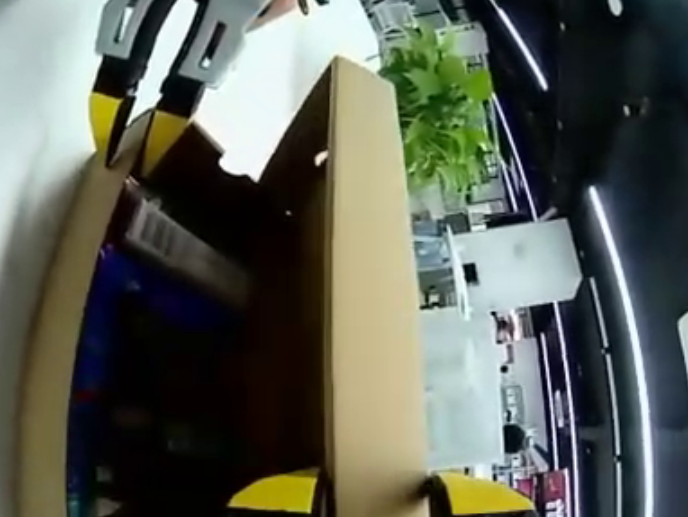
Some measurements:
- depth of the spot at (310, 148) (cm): 25.7
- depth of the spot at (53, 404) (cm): 12.5
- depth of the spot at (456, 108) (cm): 62.5
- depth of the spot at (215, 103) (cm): 40.0
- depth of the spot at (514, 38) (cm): 467.8
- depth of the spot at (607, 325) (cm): 389.6
